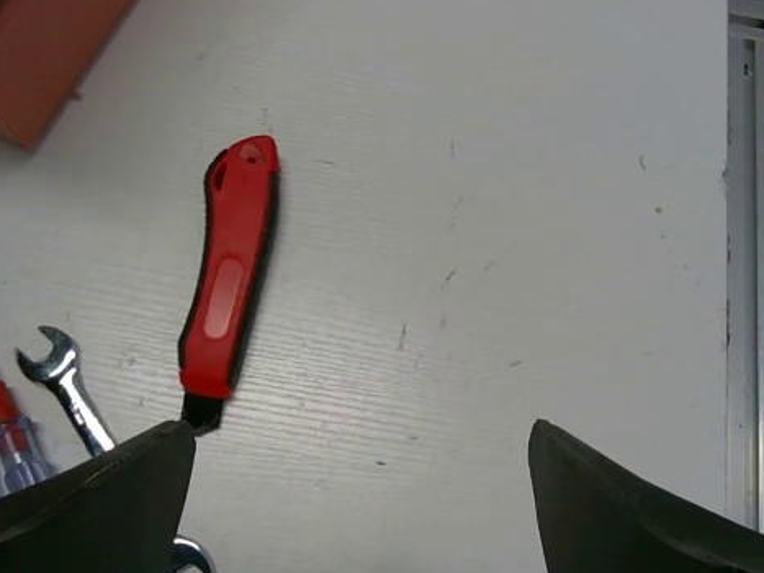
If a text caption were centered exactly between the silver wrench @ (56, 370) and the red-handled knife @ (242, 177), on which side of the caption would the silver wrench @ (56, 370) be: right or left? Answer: left
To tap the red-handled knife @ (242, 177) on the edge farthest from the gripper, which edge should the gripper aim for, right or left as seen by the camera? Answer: left
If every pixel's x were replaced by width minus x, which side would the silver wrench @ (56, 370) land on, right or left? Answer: right
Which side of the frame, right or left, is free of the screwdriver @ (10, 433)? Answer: right
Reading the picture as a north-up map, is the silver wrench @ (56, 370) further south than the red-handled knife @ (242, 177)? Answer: yes
